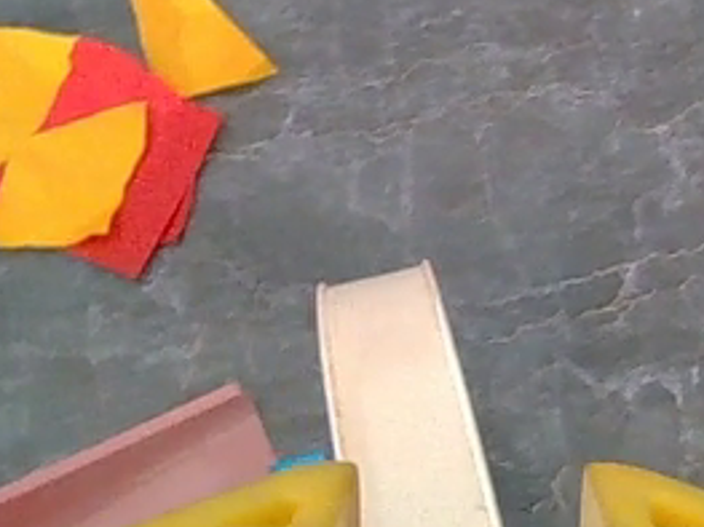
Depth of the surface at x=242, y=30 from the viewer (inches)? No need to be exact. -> 14 inches
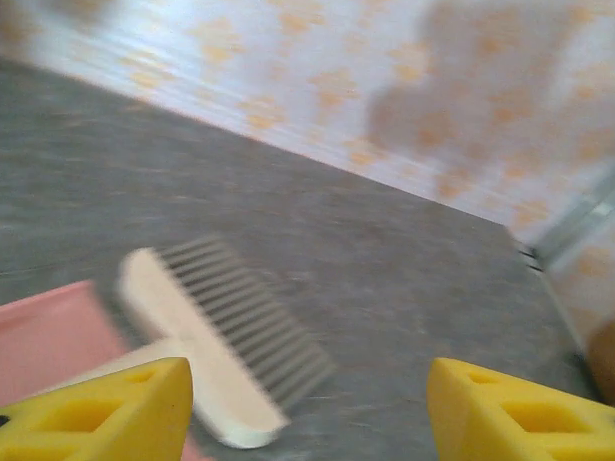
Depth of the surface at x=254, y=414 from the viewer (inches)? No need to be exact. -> 9 inches
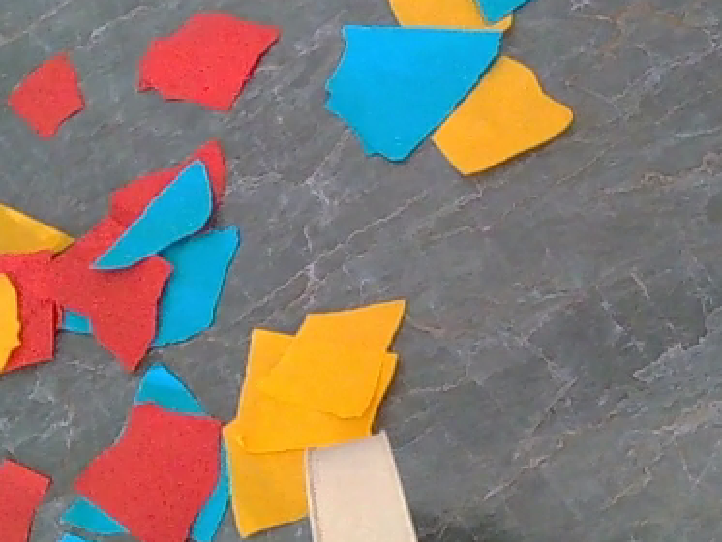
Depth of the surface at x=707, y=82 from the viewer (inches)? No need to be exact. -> 12 inches
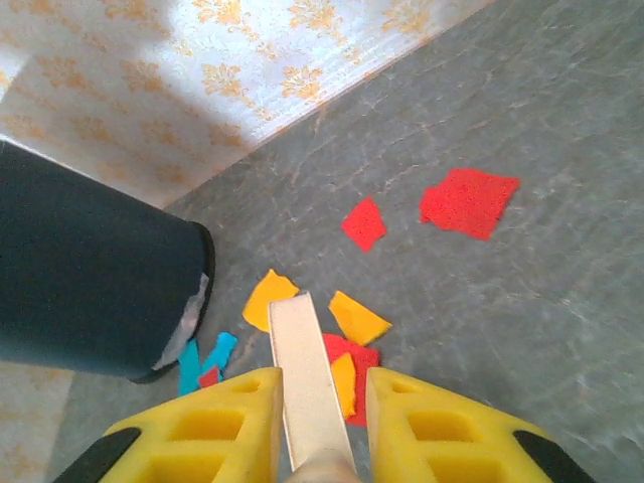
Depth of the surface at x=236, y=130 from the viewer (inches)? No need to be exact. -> 21 inches
